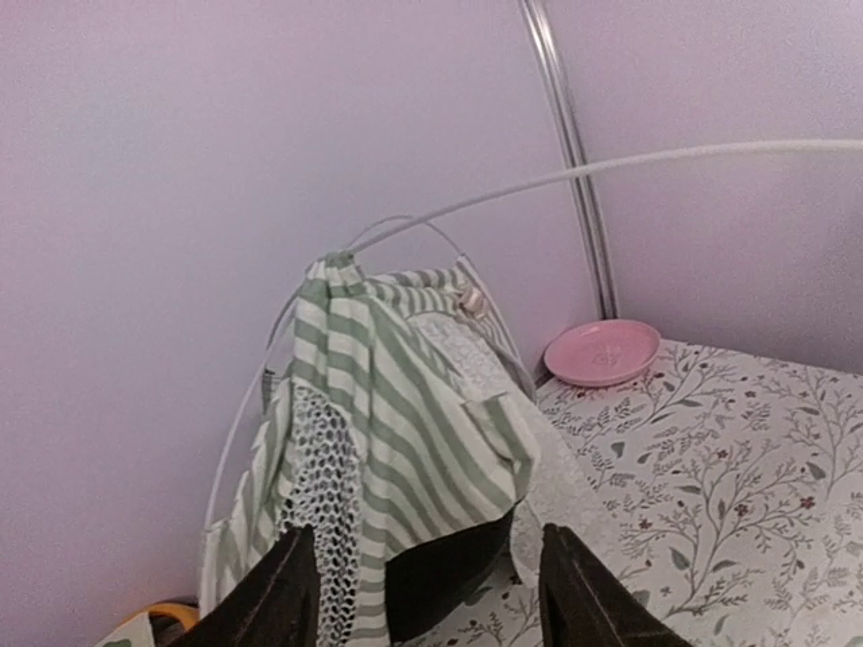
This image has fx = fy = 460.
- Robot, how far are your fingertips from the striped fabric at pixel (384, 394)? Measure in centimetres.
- 11.8 centimetres
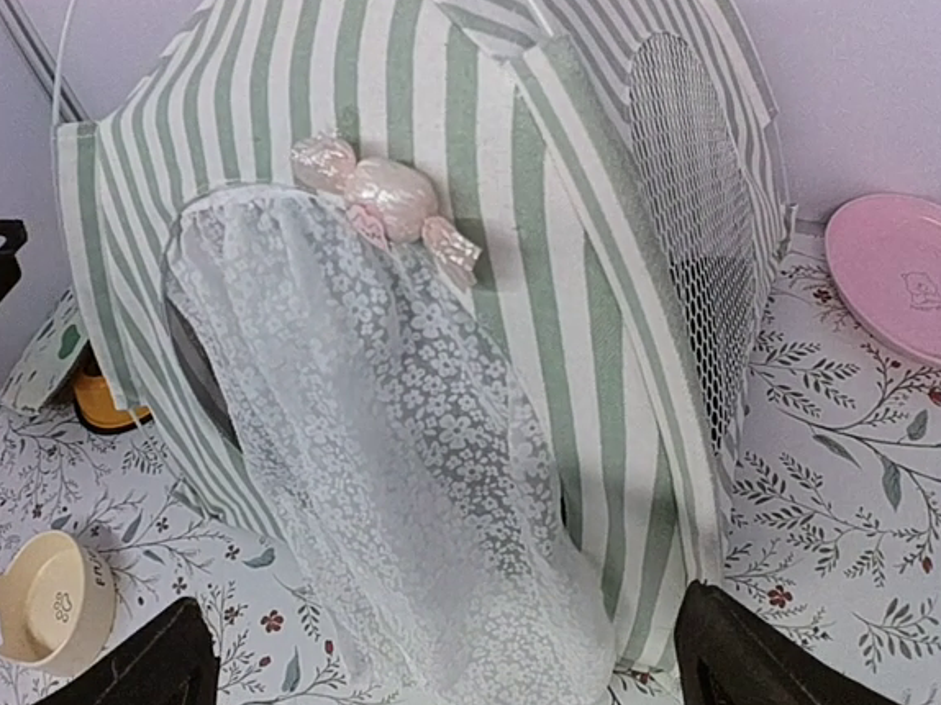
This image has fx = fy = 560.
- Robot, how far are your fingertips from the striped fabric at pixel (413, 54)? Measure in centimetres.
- 13.0 centimetres
